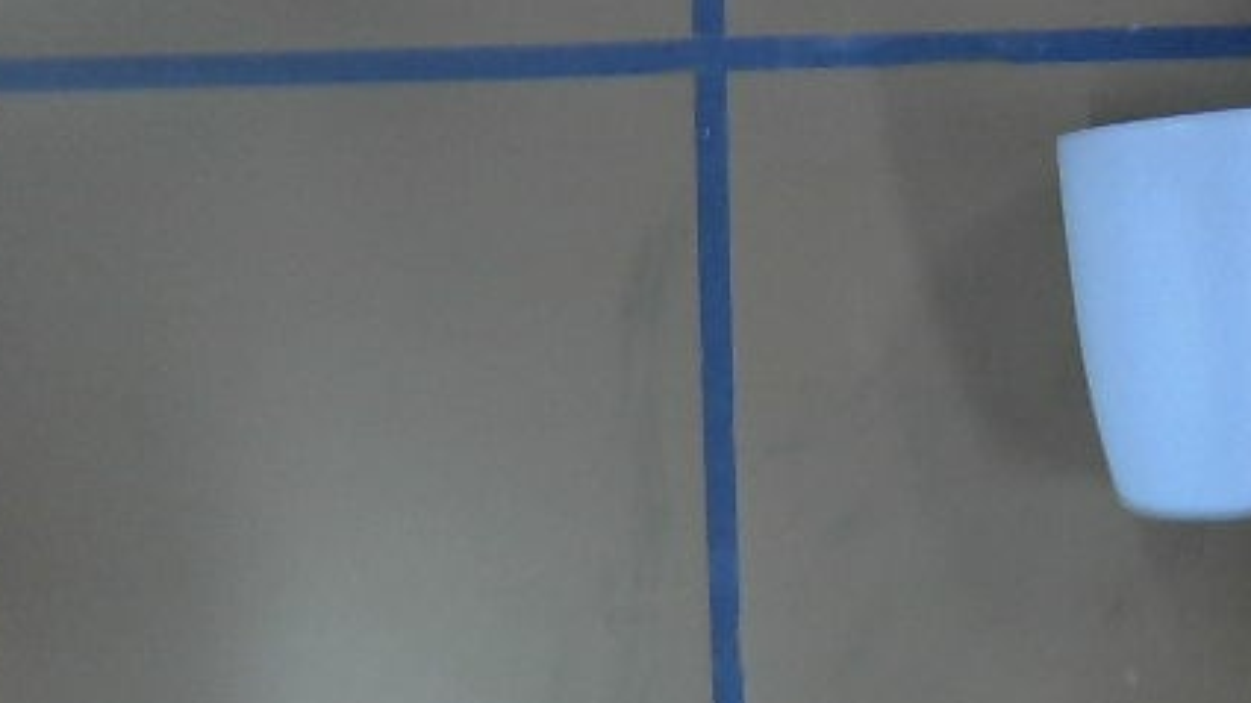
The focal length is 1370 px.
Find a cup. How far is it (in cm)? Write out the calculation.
Position in the image: (1205, 219)
Edge pixels: (1200, 112), (1240, 516)
Apparent size = √((1240 − 1200)² + (516 − 112)²) = 406 px
Real size ≈ 10.9 cm
Distance = focal length × real size / apparent size = 1370 × 10.9 / 406 = 36.8 cm
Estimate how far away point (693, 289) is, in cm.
42.2
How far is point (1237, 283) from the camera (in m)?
0.362
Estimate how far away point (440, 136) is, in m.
0.414
